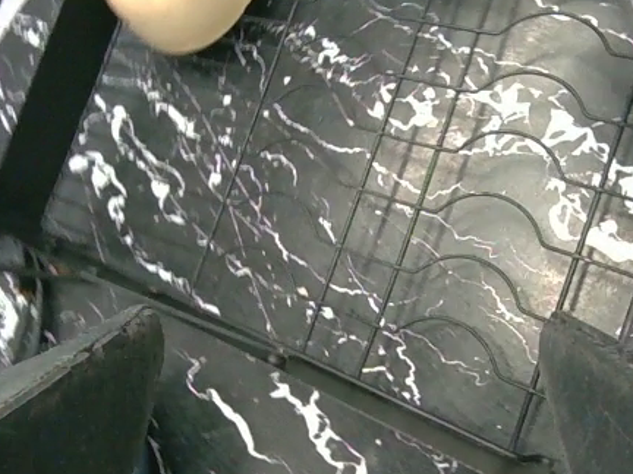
The depth of the surface at (x=324, y=66) is 42 centimeters.
Checking the surface at (x=604, y=360) against the surface at (x=372, y=436), the farther from the camera turns out to be the surface at (x=372, y=436).
The camera is separated from the surface at (x=500, y=193) by 35 centimeters.
The range from the camera to the surface at (x=290, y=171) is 42 centimeters.
